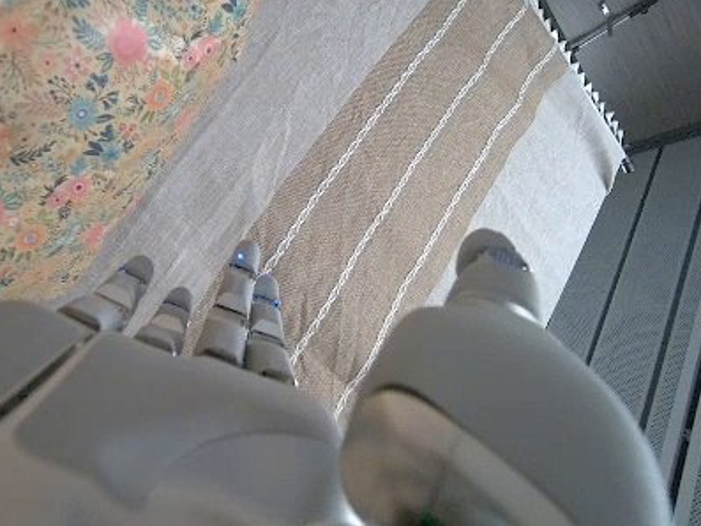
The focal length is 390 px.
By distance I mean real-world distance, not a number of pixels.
| pixel <168, 76> to pixel <608, 101> straight line | 2426 millimeters |
| depth reading for pixel <67, 272> | 316 millimeters |
| distance camera to pixel <572, 41> | 2054 millimeters |
| which farther pixel <168, 76> or pixel <685, 205> | pixel <685, 205> |
| camera depth of pixel <168, 187> | 496 millimeters |
| pixel <608, 101> distance to camera | 2176 millimeters |
